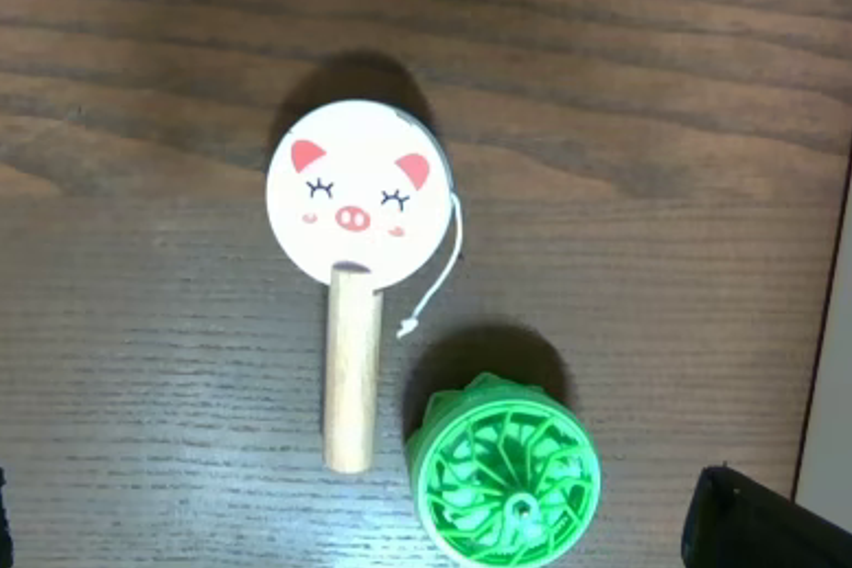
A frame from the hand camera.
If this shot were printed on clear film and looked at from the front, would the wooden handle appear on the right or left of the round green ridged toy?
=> Left
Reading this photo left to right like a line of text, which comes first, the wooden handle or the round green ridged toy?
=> The wooden handle
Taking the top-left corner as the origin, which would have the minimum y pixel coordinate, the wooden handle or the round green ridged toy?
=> The wooden handle
